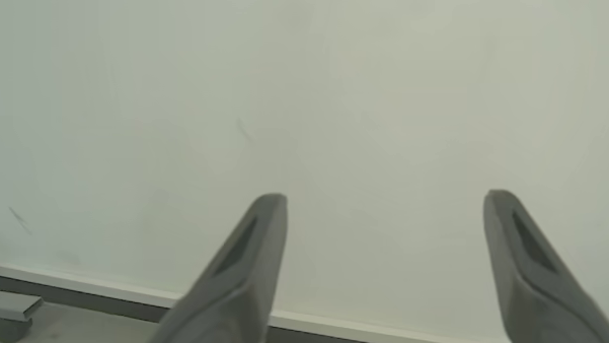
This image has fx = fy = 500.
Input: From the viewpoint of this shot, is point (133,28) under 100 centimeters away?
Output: yes
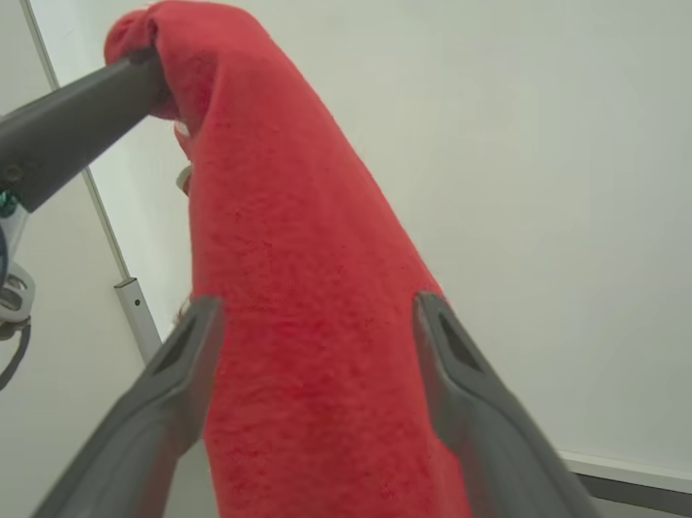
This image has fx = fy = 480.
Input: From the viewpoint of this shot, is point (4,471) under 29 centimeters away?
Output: no
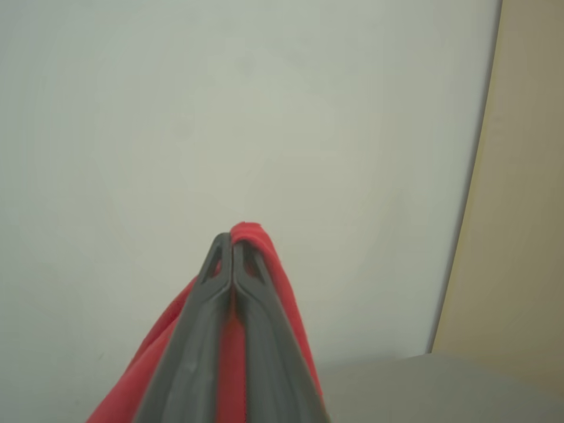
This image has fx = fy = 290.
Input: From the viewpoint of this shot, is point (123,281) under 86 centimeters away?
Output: yes
